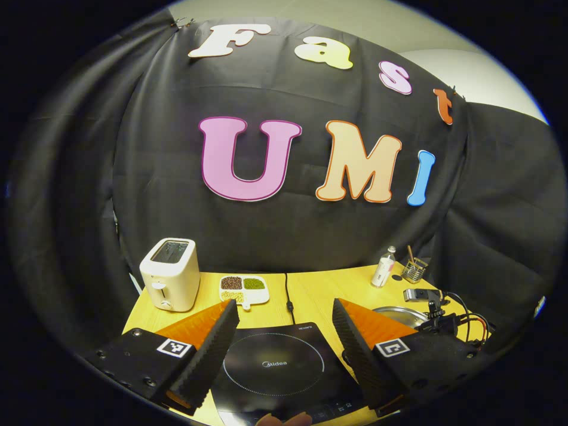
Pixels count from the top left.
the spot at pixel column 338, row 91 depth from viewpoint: 51 centimeters
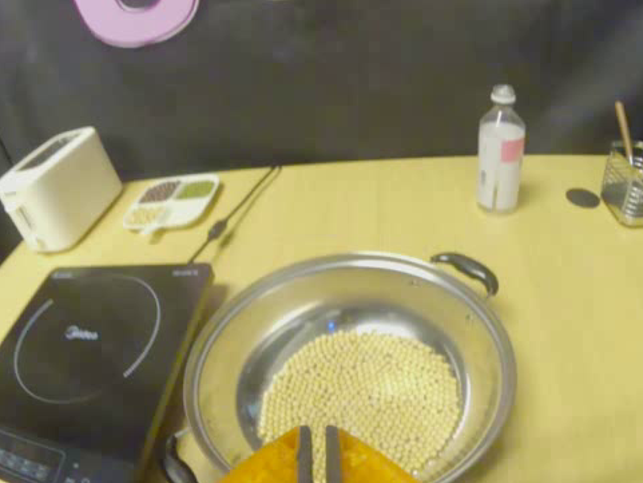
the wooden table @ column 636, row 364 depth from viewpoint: 33 centimeters
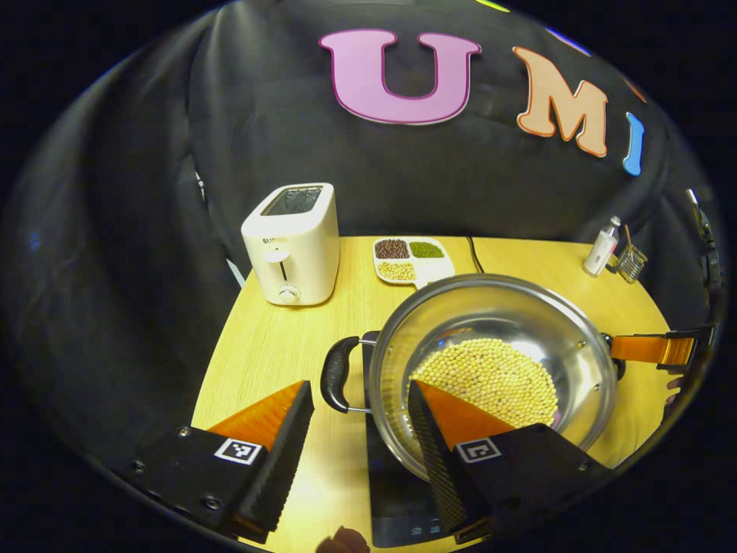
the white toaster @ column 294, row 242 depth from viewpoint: 31 centimeters
